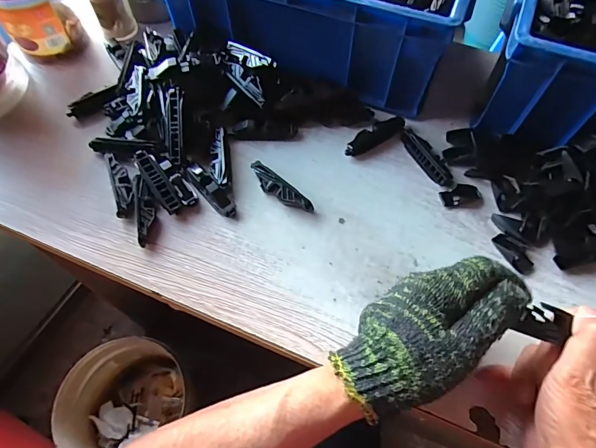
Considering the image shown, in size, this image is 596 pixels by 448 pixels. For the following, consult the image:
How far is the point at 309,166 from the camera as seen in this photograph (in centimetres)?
42.9

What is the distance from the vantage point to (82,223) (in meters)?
0.404

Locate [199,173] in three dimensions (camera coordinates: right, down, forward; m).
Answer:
(-0.101, -0.052, 0.402)

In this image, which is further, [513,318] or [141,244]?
[141,244]

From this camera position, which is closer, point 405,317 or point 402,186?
point 405,317

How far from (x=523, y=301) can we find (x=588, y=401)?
0.067 metres

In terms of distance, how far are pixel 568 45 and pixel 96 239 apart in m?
0.475

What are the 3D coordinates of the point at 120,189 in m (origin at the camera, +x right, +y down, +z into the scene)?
(-0.180, -0.035, 0.397)

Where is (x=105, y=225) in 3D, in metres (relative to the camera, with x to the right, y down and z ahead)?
(-0.194, 0.002, 0.393)

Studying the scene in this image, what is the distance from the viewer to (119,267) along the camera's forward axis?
0.374m

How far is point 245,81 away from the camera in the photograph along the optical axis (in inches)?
16.89

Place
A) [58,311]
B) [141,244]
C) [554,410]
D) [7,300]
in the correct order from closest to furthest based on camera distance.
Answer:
[554,410]
[141,244]
[58,311]
[7,300]

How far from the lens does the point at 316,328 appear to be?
0.346 metres

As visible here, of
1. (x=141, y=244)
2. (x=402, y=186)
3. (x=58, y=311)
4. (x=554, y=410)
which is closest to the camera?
(x=554, y=410)

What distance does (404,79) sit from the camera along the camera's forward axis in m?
0.423

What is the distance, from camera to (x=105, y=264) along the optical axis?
14.87 inches

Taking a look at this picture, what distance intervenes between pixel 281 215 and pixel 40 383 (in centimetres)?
97.7

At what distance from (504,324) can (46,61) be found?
59.1 cm

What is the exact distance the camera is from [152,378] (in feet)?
3.093

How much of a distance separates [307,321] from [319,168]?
168mm

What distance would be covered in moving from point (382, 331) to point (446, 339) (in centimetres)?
4.3

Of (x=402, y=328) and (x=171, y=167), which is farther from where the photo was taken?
(x=171, y=167)

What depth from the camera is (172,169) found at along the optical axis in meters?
0.409
